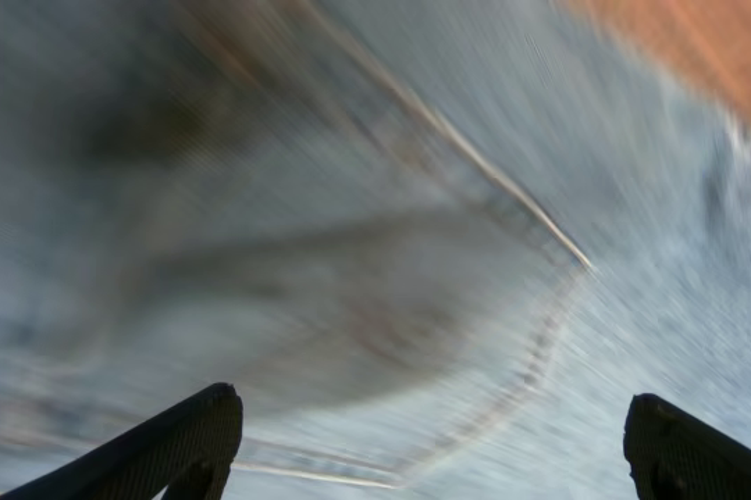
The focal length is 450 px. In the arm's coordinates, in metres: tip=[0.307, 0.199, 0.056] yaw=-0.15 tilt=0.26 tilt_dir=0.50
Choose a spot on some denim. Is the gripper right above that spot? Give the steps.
Denim: pixel (495, 242)
Where the gripper would land: (394, 290)
Gap right in the picture: about 0.036 m
Gap up in the picture: about 0.017 m
Picture right, in the arm's axes = (cos(yaw), sin(yaw)) = (cos(-0.15), sin(-0.15)) = (0.989, -0.149)
Picture up, in the arm's axes = (-sin(yaw), cos(yaw)) = (0.149, 0.989)
Move = gap right * picture right + gap up * picture up = 0.036 * (0.989, -0.149) + 0.017 * (0.149, 0.989) = (0.038, 0.011) m
Target = tip + move = (0.307, 0.199) + (0.038, 0.011) = (0.345, 0.210) m
Length of the move = sqrt(0.038^2 + 0.011^2) = 0.040 m
Lined up (within 0.02 m)? 0.040 >= 0.02, so no
